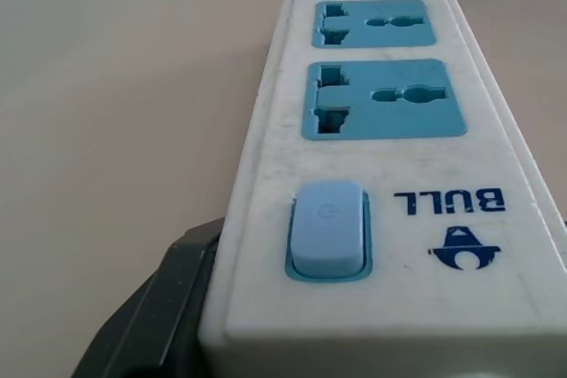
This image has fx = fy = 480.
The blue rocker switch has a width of 1.1 cm.
